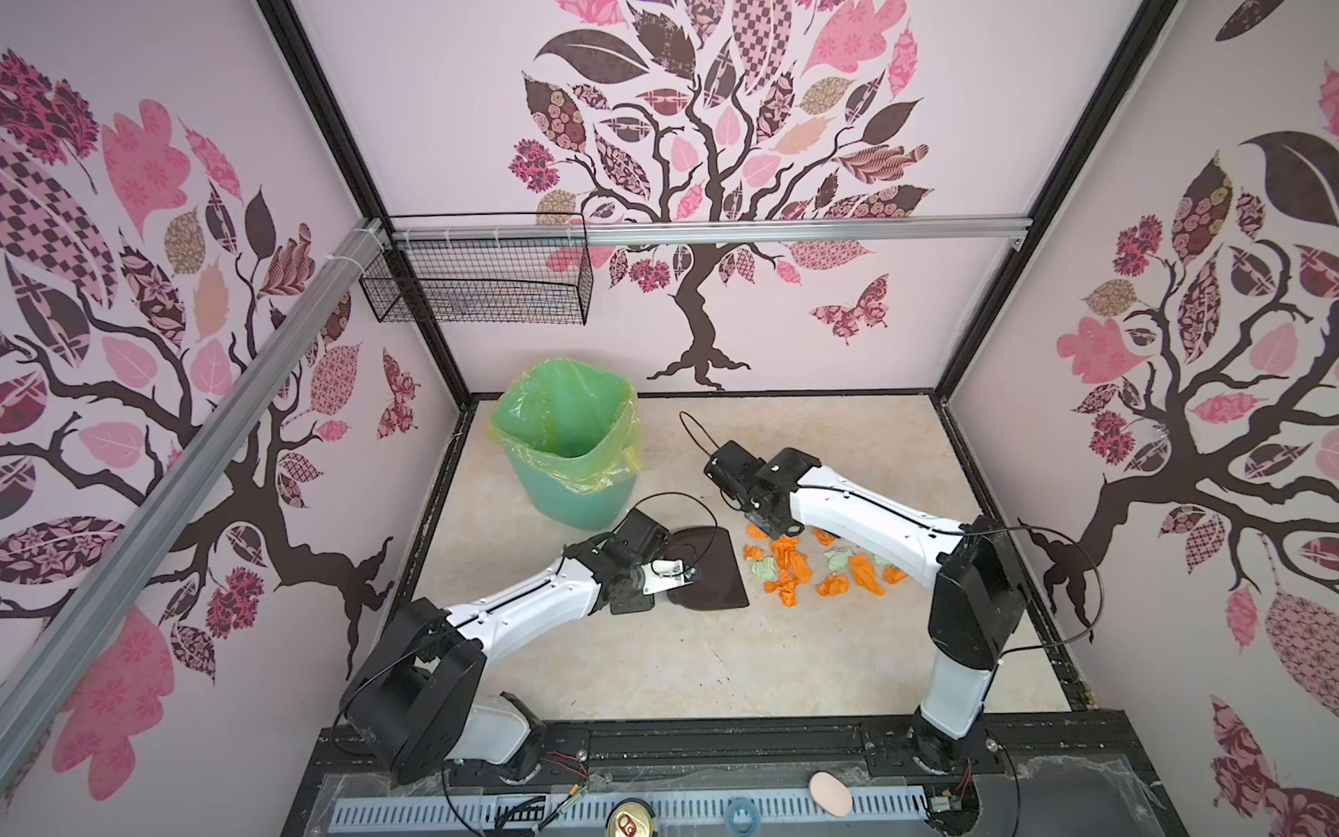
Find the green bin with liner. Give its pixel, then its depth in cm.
(569, 431), 107.5 cm
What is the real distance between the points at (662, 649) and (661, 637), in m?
0.020
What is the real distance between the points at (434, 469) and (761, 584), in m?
0.772
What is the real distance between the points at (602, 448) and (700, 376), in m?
0.497
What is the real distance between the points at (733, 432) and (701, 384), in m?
0.168
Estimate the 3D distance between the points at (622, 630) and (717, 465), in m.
0.378
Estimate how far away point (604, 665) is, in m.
0.845
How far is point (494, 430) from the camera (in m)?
0.828
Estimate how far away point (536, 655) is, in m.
0.860
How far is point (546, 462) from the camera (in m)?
0.800
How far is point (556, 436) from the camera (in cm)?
103.2
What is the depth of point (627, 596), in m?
0.666
